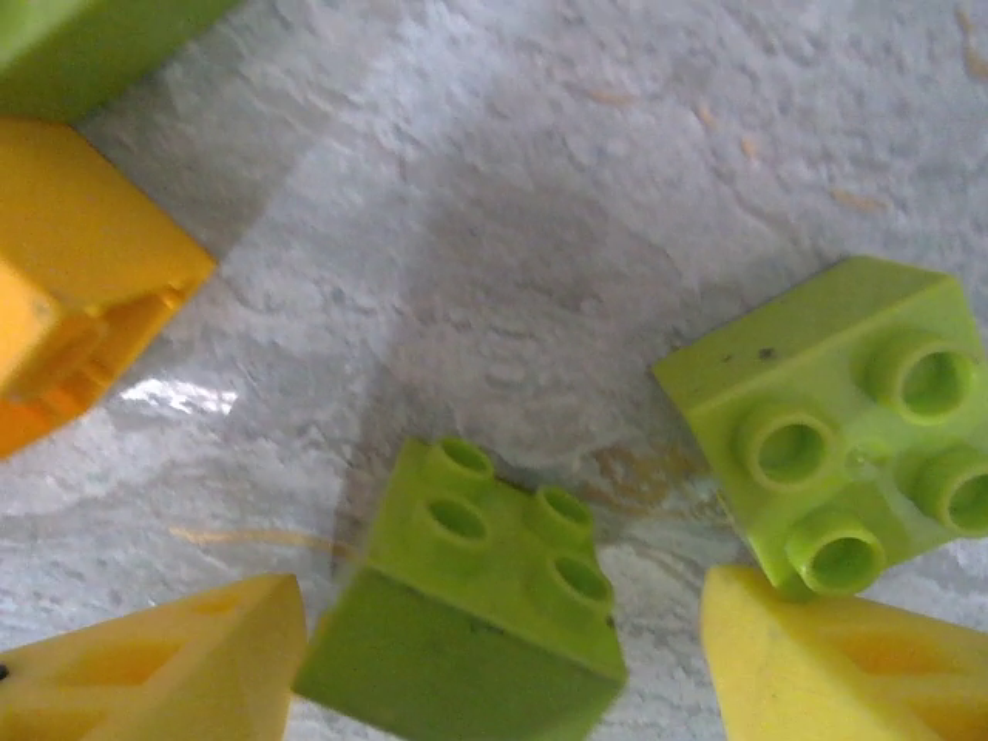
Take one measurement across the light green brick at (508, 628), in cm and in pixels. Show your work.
Real span ≈ 3.1 cm
Edges: (364, 559), (623, 683)
Span in pixels = √((623 - 364)² + (683 - 559)²) = 287 px
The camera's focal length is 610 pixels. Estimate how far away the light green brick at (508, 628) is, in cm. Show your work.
Depth = focal length · real span / span in pixels = 610 · 3.1 / 287 = 6.6 cm
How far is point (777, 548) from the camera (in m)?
0.07
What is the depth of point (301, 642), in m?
0.09
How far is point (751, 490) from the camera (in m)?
0.07
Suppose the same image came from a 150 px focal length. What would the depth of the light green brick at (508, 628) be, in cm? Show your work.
Depth = focal length · real span / span in pixels = 150 · 3.1 / 287 = 1.6 cm
